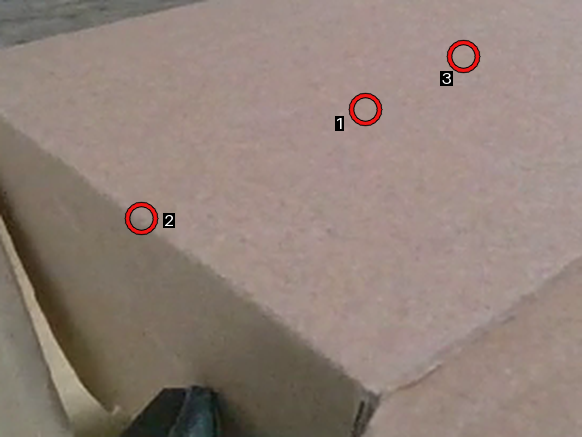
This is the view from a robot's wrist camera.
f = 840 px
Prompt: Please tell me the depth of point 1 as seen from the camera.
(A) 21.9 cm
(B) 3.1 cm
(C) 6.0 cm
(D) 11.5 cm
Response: (D)

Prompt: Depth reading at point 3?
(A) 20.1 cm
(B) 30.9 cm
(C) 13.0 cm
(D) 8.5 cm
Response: (C)

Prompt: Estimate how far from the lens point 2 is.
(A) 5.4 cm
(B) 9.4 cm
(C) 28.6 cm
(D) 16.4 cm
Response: (B)

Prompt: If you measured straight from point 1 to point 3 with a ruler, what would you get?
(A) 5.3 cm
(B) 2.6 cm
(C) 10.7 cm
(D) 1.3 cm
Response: (B)

